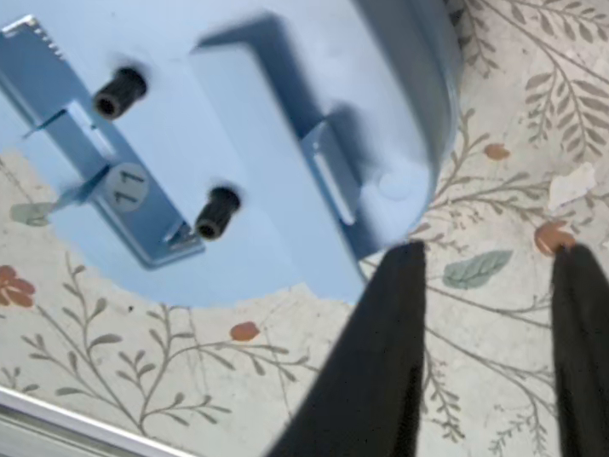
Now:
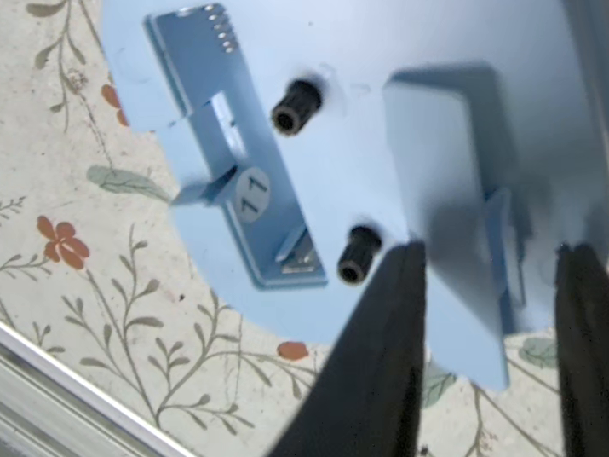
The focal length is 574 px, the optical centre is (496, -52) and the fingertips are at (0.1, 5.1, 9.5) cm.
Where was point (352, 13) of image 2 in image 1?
out of view
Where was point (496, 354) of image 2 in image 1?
[355, 273]
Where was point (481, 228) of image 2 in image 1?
[305, 163]
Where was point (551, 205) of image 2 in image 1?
[367, 128]
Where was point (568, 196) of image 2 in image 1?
[379, 116]
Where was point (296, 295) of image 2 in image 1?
[183, 266]
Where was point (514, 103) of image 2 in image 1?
[306, 43]
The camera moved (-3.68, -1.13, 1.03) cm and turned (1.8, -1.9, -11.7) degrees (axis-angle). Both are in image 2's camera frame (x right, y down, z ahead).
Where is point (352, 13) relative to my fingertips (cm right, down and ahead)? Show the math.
In image 1: out of view, so can't triangulate
Depth by eye ≈ 9.4 cm
Right of the camera = (x - centre x) · depth / focal length = (352 - 496) · 9.4 / 574 = -2.4 cm
Down from the camera = (y - centre y) · depth / focal length = (13 - (-52)) · 9.4 / 574 = 1.1 cm
Offset = (right, down, depth) - fingertips = (-2.4, 1.1, 9.4) - (0.1, 5.1, 9.5) = (-2.5, -4.0, -0.1) cm
Between the fingers? no
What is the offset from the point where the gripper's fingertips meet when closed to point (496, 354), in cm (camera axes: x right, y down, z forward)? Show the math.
In image 1: (355, 273)
Lens distortion: small
With the camera's turn undone = (355, 273) rotated by (-1.8, 1.9, 11.7) degrees = (308, 260)
Parallax in x = 308 - 496 = -188 px
Pixels from centre = 308 - 496 = -188 px
Depth = (focal length · move right - pixels from centre · move ahead) / parallax = (574 · (-3.68) - (-188) · 1.03) / (-188) = (-2112.32 - (-193.64)) / (-188) = -1918.68 / (-188) = 10.2 cm
Right of the camera ≈ 0.0 cm
Down from the camera ≈ 6.7 cm
Offset = (right, down, depth) - fingertips = (0.0, 6.7, 10.2) - (0.1, 5.1, 9.5) = (-0.1, 1.6, 0.7) cm
Between the fingers? no
